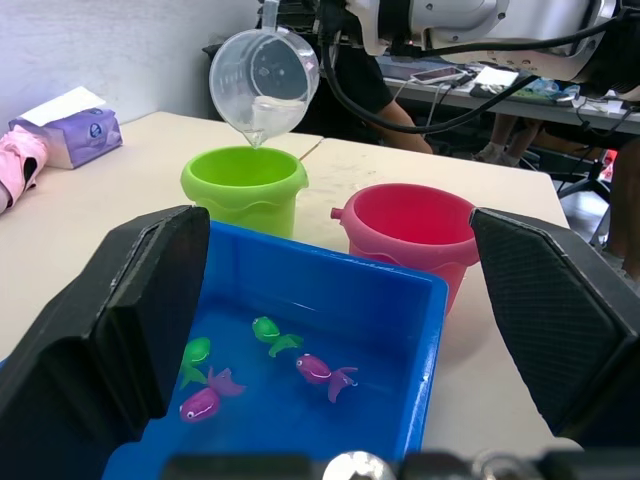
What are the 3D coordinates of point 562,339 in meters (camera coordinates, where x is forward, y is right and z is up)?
(0.065, 0.041, -0.017)

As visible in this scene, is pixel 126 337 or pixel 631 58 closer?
pixel 126 337

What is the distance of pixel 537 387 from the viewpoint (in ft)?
0.238

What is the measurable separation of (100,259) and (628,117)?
121.1cm

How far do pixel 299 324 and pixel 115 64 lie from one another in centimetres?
72.7

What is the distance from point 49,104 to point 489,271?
723 mm

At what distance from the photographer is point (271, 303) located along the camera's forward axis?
0.978 feet

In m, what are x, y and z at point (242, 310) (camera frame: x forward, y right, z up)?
(0.310, -0.061, -0.058)

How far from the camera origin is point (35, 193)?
1.740 ft

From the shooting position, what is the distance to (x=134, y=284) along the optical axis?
6.2 cm

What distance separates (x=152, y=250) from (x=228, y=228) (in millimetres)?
225

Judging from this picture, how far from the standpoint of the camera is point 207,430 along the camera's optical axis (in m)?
0.229

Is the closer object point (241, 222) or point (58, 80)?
point (241, 222)

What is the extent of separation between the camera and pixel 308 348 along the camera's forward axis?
11.15 inches

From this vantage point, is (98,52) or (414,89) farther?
(414,89)

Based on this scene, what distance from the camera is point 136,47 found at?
0.790 metres

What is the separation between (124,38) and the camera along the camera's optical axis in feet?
2.506
